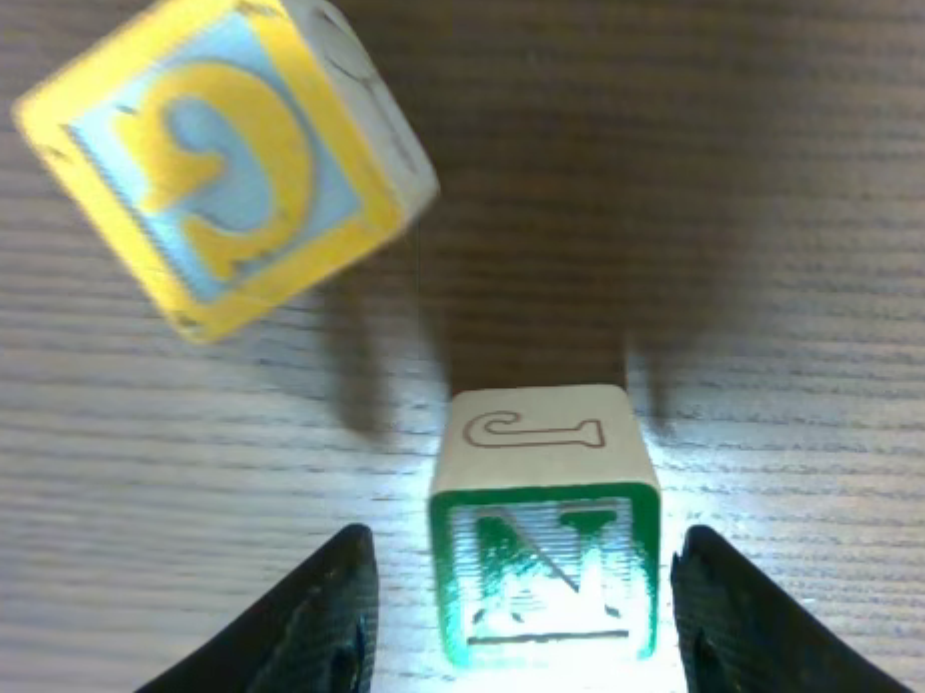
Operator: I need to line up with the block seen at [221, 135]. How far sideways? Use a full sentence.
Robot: The lateral offset of the block seen at [221, 135] from the gripper fingertips is 1.2 inches left.
